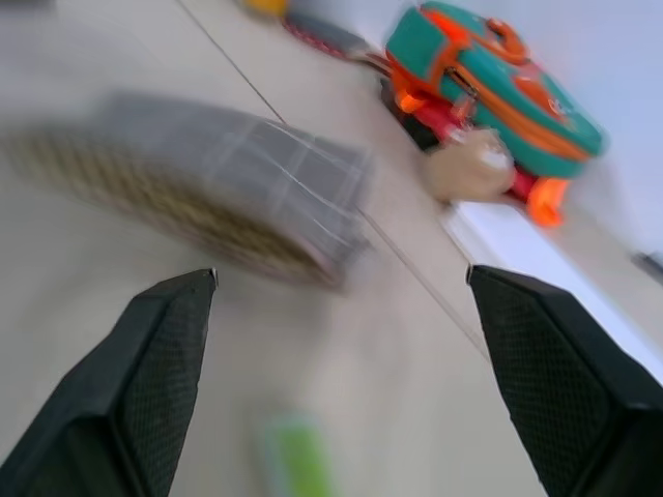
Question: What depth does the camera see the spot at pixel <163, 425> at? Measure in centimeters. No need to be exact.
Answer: Around 7 centimeters.

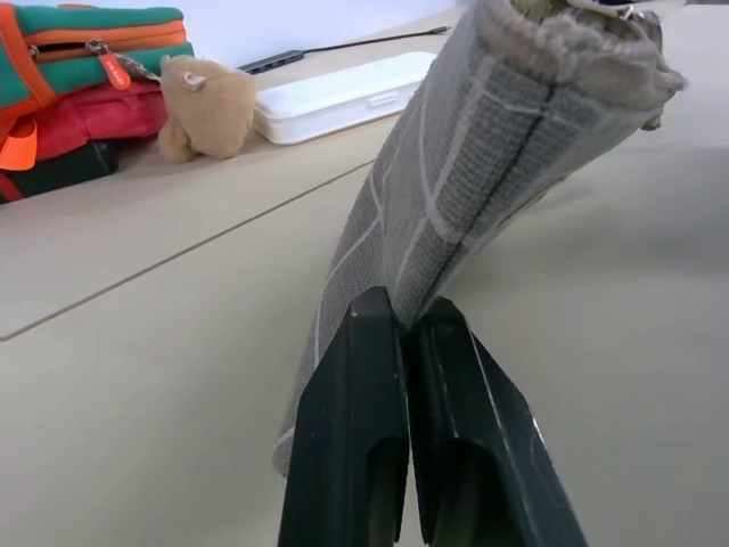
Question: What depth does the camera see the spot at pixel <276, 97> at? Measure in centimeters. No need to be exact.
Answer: Around 38 centimeters.

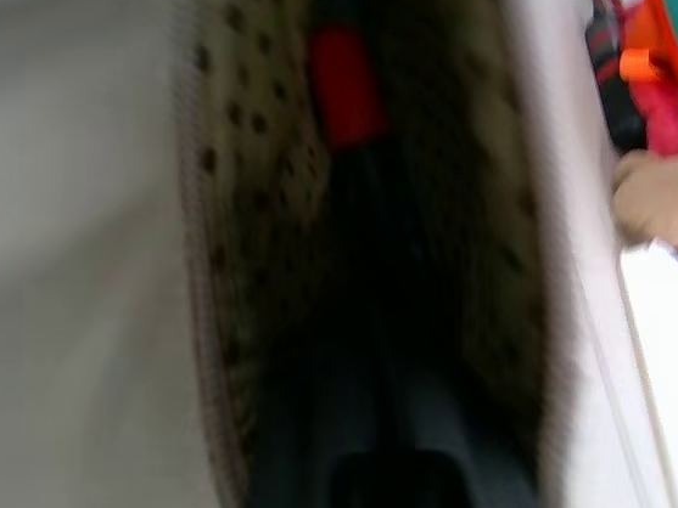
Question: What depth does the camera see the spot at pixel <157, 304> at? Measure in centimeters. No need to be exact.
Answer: Around 12 centimeters.

